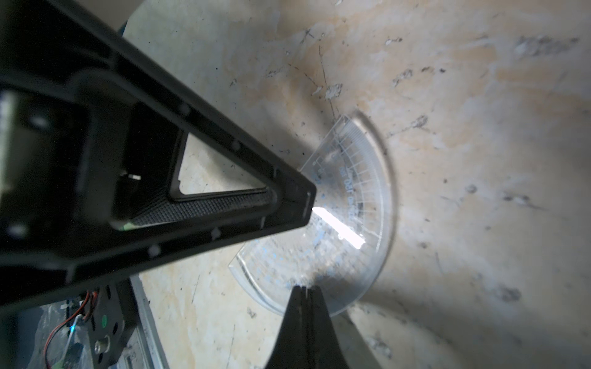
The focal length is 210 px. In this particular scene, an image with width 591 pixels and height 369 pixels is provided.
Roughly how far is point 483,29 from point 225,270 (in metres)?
0.170

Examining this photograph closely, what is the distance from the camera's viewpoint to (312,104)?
0.114 m

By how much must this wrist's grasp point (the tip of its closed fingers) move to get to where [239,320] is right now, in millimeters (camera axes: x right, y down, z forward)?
(-39, 27, 27)

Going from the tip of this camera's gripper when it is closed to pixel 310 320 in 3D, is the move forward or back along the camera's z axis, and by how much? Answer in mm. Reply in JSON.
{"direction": "back", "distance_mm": 22}

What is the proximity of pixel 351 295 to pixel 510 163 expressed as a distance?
7.6 cm

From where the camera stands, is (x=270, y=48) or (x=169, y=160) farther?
(x=270, y=48)

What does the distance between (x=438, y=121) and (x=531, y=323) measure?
0.068 m

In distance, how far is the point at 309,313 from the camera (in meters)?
0.076

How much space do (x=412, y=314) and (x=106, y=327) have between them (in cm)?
25.0

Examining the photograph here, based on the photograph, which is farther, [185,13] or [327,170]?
[185,13]

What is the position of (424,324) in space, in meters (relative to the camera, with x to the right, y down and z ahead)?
(0.044, 0.050, 0.077)

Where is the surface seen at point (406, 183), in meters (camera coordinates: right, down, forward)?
(0.042, 0.001, 0.086)

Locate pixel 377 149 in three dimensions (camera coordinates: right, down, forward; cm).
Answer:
(3.2, -1.3, 9.3)

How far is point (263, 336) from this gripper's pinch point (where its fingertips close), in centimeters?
4.1

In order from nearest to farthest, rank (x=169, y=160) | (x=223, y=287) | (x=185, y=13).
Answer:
1. (x=169, y=160)
2. (x=223, y=287)
3. (x=185, y=13)

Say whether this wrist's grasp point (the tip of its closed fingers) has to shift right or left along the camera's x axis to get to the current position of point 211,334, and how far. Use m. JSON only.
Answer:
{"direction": "left", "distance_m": 0.061}

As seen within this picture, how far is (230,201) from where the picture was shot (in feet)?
0.324

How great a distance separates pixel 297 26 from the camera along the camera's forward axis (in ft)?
0.416

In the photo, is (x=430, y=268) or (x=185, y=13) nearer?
(x=430, y=268)

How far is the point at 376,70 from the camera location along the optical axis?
9.8cm

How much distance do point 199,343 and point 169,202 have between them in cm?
10.3

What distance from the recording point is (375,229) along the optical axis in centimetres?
8.9

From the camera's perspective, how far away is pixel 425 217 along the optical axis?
8.1 cm

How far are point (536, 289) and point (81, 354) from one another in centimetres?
33.0

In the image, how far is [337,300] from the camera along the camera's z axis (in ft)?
0.309

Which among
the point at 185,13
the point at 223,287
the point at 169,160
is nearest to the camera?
the point at 169,160

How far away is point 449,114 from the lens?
0.081 meters
